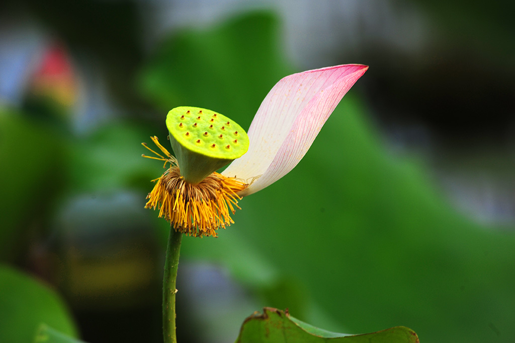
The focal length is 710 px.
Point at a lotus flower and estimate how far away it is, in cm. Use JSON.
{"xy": [230, 143], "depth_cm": 33.8}
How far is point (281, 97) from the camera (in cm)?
35.3
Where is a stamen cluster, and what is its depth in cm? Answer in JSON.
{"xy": [193, 199], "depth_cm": 35.1}
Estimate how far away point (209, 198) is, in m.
0.361
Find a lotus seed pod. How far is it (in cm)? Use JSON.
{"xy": [203, 141], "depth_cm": 33.2}
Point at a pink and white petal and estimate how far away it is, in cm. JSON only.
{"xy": [287, 120], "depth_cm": 35.5}
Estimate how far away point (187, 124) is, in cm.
34.1
